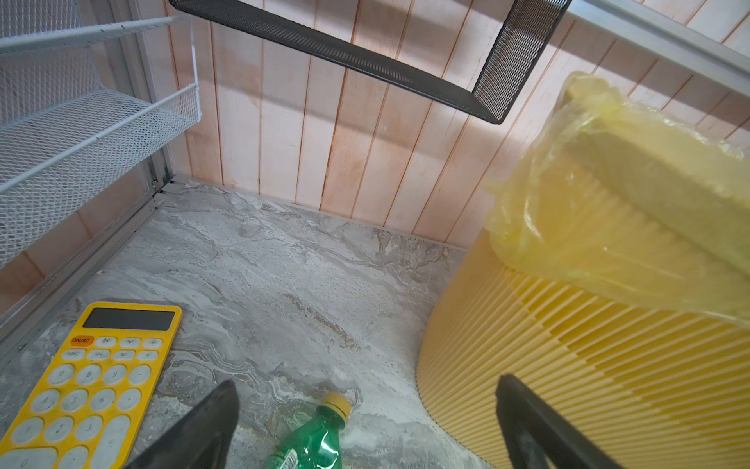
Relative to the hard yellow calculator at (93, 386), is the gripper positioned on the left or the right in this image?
Right.
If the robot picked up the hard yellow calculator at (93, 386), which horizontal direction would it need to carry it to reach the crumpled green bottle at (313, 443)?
Right.
